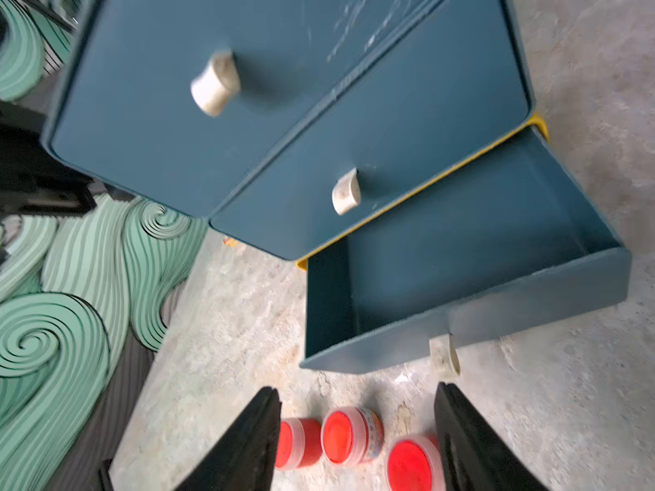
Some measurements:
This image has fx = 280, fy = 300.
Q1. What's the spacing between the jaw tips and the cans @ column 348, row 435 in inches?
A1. 4.3 inches

